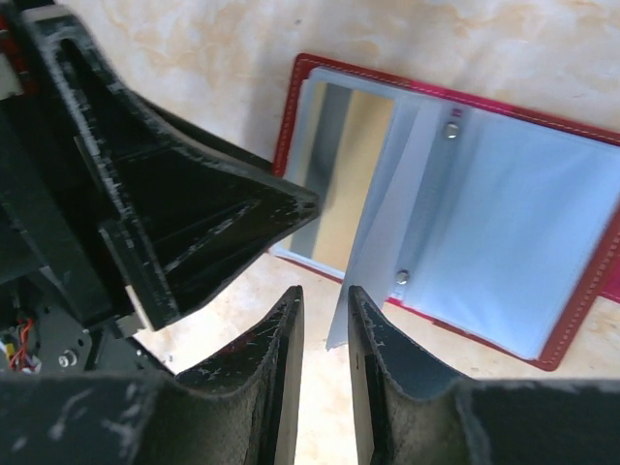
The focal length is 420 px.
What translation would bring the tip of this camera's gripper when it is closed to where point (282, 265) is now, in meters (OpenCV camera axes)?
(-0.021, -0.003, 0.089)

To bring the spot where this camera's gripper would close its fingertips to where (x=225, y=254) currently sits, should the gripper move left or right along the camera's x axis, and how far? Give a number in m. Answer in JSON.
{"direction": "left", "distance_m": 0.039}

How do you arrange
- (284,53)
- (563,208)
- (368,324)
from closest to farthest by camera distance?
(368,324) → (563,208) → (284,53)

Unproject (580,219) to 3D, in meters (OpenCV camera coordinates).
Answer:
(0.105, -0.005, 0.154)

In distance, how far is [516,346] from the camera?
0.588 feet

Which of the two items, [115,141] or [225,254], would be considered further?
[225,254]

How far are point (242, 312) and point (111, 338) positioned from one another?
0.131 m

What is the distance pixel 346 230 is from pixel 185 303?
0.274ft

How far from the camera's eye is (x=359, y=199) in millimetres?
197

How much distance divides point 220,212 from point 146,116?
50mm

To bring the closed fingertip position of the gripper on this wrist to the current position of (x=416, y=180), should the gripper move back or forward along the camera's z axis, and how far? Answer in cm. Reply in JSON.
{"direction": "forward", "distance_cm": 3.5}

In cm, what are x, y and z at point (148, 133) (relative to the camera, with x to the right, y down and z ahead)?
(-4.5, -2.8, 12.0)

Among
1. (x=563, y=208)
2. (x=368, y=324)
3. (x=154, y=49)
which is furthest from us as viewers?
(x=154, y=49)

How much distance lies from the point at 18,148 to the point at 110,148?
0.066ft

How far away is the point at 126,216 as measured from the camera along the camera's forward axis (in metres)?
0.123

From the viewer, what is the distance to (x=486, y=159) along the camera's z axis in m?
0.168

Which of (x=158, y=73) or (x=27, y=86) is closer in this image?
(x=27, y=86)

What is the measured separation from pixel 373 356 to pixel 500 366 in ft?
0.457

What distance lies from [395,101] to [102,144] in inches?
4.67

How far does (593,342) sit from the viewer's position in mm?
172

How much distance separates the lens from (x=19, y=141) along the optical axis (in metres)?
0.105

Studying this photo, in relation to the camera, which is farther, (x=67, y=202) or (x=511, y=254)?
(x=511, y=254)

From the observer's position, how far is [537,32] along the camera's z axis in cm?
15.5

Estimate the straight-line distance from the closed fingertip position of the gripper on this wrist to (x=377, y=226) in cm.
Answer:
5.9

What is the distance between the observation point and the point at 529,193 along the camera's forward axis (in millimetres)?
162

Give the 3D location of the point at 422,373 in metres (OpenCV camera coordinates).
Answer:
(0.020, 0.025, 0.073)

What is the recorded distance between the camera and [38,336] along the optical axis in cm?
35.4
